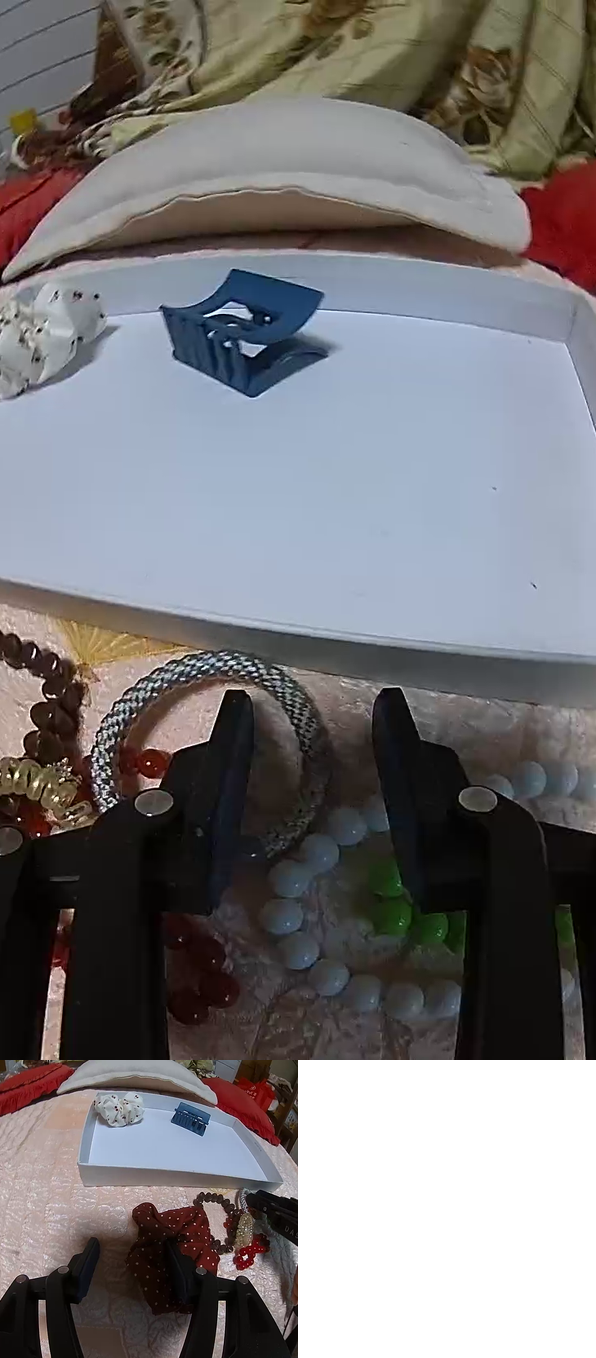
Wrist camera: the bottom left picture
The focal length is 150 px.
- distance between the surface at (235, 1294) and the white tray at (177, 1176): 117 mm
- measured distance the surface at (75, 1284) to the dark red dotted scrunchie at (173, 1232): 77 mm
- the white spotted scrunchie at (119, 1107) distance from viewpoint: 175 mm
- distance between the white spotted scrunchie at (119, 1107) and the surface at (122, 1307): 236 mm
